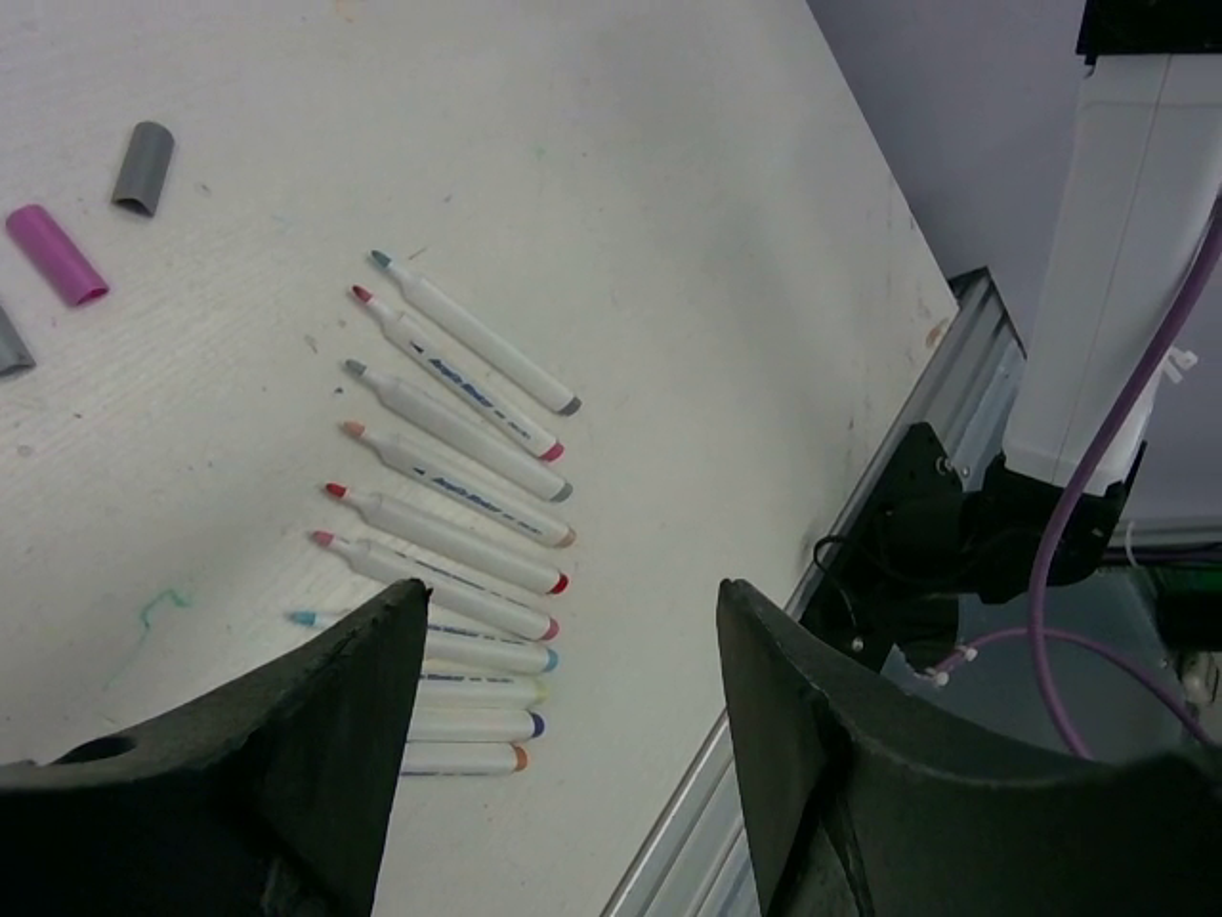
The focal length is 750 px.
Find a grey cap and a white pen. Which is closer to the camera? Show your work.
Grey cap: pixel (142, 176), depth ≈ 25.1 cm
White pen: pixel (417, 287), depth ≈ 31.2 cm
Compare the depths: 25.1 < 31.2
Answer: grey cap
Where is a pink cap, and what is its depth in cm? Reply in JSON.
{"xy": [35, 234], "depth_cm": 23.1}
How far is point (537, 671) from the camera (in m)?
0.328
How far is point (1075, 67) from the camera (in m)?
0.511
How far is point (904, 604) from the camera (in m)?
0.484
